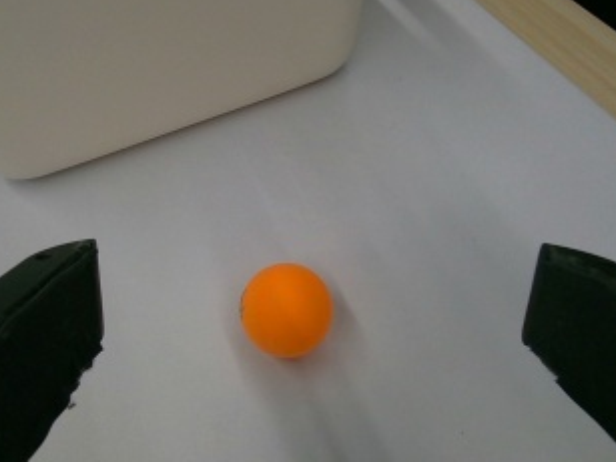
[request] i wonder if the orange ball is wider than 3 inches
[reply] No.
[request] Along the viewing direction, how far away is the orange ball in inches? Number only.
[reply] 6.9
